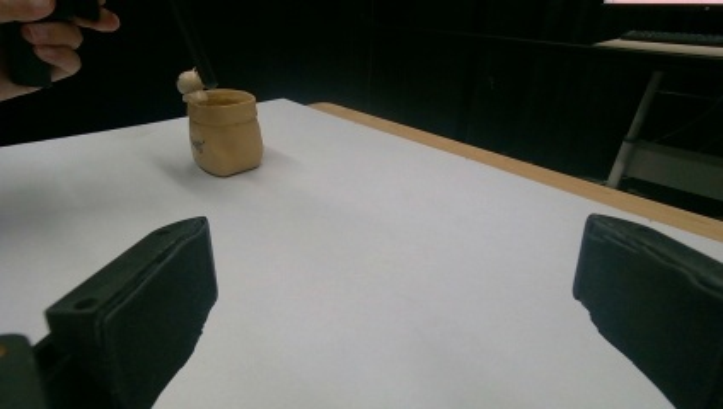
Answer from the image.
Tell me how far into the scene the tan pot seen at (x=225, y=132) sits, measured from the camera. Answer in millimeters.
381 mm
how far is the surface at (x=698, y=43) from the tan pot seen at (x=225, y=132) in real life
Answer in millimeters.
1372 mm
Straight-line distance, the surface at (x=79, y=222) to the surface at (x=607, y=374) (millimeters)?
405 mm
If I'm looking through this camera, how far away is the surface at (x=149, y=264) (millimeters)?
68 mm
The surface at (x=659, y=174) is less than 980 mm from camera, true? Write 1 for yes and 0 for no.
0
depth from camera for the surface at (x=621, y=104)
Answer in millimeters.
1711 mm
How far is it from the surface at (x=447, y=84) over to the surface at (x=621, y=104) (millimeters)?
852 mm
